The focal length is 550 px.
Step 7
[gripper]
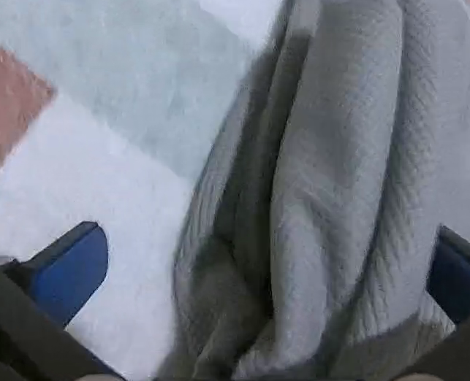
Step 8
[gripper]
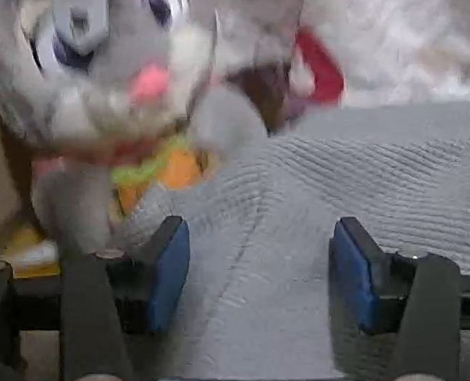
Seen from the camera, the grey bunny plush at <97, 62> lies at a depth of 35.6 cm.
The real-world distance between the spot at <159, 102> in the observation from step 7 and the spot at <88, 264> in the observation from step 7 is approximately 7.2 cm.
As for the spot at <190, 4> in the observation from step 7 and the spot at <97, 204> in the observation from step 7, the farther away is the spot at <190, 4> in the observation from step 7.
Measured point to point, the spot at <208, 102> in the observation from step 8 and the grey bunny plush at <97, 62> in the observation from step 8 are 10.0 cm apart.
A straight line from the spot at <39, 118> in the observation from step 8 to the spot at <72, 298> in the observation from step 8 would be 31.7 cm long.
